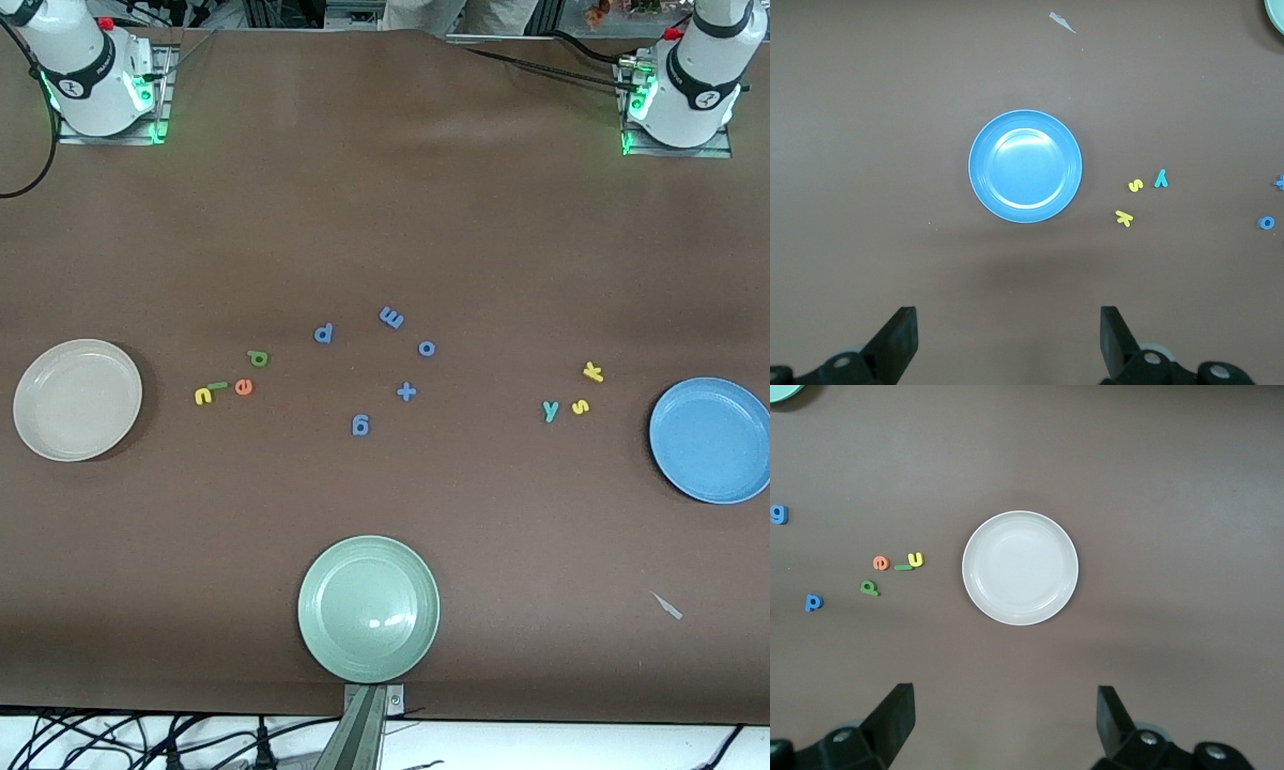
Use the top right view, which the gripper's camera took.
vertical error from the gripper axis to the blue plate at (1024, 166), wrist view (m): 0.080 up
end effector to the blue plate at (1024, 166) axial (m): 0.404
